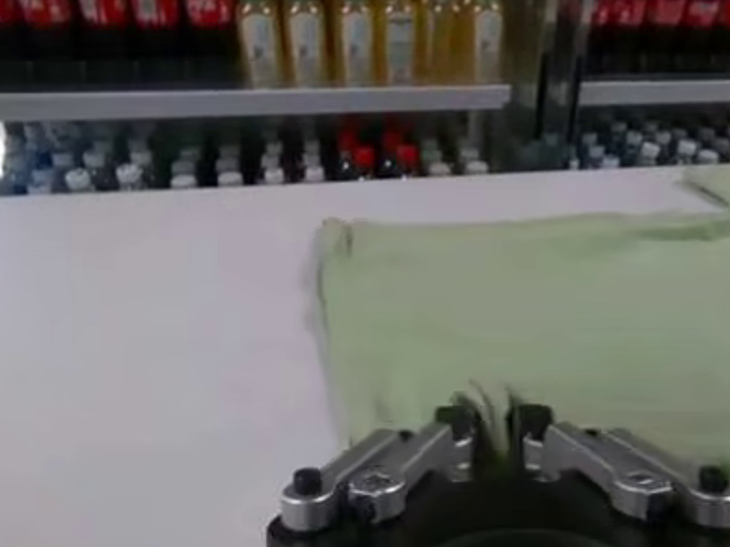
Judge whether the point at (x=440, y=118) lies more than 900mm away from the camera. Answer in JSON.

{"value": true}

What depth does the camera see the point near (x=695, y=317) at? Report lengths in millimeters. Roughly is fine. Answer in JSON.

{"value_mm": 356}

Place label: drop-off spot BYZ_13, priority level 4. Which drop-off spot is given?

The drop-off spot is BYZ_13.

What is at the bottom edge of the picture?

It is a robot gripper with black and silver parts.

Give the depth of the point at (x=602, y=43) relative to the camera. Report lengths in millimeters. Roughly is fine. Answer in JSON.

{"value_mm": 1030}

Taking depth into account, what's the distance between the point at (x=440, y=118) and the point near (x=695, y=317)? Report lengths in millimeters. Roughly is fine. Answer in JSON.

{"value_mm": 945}

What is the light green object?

It is a piece of fabric.

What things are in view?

A white table, light green fabric, a gripper, and shelves of bottled drinks are in view.

